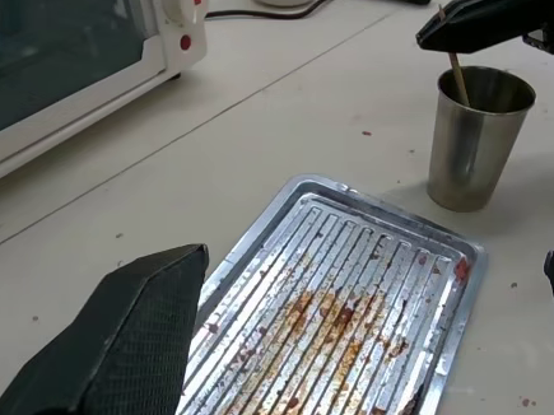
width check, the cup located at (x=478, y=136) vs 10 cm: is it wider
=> no
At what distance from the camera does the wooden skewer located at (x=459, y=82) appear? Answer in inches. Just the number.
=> 12.6
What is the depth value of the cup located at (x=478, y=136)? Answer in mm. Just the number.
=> 305
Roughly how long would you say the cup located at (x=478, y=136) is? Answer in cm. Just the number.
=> 9.3
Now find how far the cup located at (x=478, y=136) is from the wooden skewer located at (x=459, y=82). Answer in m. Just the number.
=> 0.042
